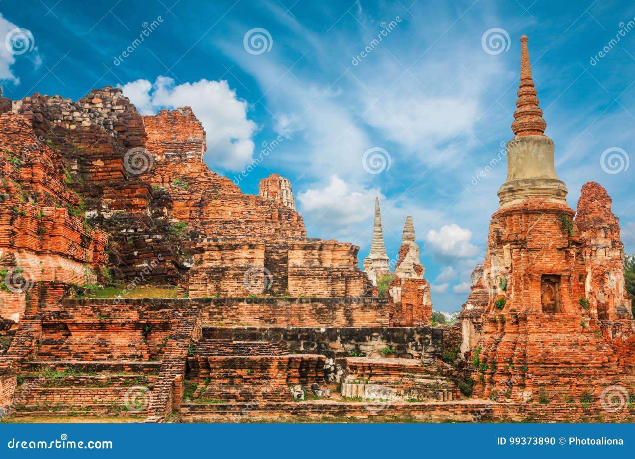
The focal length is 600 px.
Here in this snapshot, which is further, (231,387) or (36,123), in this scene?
(36,123)

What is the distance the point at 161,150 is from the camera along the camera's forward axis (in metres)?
24.7

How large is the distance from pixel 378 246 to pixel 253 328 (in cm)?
4332

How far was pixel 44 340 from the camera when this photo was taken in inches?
514

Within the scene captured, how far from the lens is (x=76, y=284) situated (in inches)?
622

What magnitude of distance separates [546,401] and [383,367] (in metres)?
3.20

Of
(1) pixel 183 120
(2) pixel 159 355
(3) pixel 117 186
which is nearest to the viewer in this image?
(2) pixel 159 355

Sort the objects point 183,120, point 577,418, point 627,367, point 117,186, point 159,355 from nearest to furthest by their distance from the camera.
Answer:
point 577,418
point 159,355
point 627,367
point 117,186
point 183,120

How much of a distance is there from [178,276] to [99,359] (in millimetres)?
5961

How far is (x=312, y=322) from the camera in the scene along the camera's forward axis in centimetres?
1502

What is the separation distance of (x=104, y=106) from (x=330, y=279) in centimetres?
1365

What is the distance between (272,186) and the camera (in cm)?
4147

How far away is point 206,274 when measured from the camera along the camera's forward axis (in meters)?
15.8

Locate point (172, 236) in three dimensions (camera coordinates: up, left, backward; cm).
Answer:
(-23, 486, -2014)

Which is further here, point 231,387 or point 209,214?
point 209,214

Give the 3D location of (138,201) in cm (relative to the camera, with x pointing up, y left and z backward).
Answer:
(93, 599, -2009)

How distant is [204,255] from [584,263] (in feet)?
32.1

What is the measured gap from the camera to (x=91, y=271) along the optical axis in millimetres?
17484

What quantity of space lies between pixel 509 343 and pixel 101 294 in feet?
36.0

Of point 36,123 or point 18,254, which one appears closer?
point 18,254

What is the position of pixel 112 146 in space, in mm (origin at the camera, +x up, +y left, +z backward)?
(2987, 7403, -21688)

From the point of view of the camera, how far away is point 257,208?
74.0ft
